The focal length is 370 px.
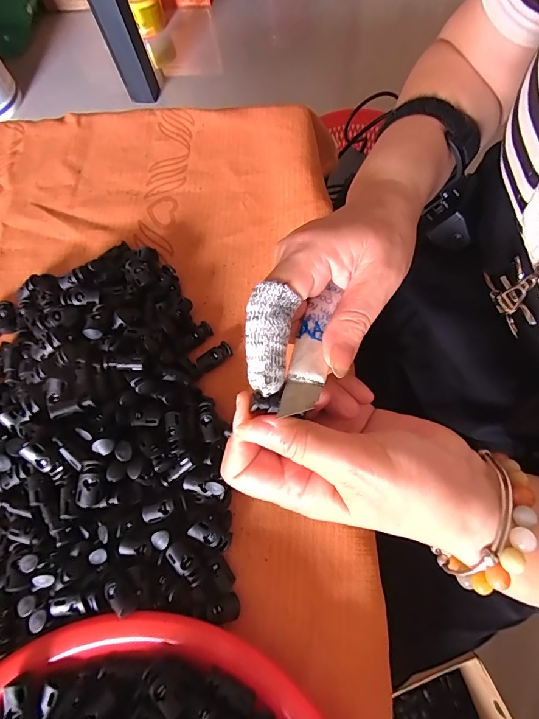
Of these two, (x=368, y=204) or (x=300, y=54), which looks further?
(x=300, y=54)

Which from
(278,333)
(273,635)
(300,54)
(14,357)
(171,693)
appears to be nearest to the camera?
(278,333)

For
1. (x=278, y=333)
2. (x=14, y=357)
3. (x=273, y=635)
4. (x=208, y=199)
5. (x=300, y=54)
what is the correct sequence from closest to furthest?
(x=278, y=333) → (x=273, y=635) → (x=14, y=357) → (x=208, y=199) → (x=300, y=54)

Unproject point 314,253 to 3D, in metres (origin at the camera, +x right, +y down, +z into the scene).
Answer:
(0.023, -0.053, 0.181)

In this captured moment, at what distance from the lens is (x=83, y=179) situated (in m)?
0.374

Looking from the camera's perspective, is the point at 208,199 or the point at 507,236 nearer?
the point at 507,236

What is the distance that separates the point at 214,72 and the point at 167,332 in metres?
1.601

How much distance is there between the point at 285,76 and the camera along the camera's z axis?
156.8 centimetres

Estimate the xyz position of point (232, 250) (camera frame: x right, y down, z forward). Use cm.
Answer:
(-3.2, -9.8, 32.9)

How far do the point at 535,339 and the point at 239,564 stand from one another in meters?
0.238

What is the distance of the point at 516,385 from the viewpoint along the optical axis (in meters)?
0.263

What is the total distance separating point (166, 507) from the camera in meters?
0.247

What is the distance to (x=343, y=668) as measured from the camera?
8.79 inches

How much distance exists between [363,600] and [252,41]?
6.239 feet

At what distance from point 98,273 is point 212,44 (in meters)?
1.549

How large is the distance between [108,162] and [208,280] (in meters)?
0.181

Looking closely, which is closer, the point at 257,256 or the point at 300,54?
the point at 257,256

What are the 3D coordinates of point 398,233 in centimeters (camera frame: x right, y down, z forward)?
(7.0, -6.9, 19.4)

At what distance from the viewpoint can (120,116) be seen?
39.7cm

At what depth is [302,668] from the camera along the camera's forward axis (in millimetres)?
222

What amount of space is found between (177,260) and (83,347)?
11.2cm

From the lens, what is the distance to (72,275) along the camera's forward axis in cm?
30.6

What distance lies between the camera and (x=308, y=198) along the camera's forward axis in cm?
32.7
